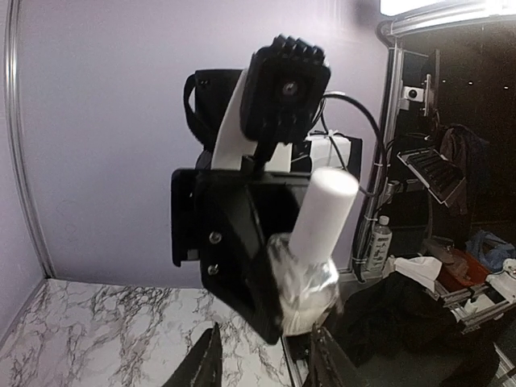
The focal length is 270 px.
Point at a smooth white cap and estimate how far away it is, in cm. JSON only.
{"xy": [332, 189], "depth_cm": 7.9}
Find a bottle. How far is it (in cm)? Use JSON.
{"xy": [382, 234], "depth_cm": 79.4}
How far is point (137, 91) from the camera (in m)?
0.56
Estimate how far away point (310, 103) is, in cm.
12.8
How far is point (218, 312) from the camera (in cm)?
64.2
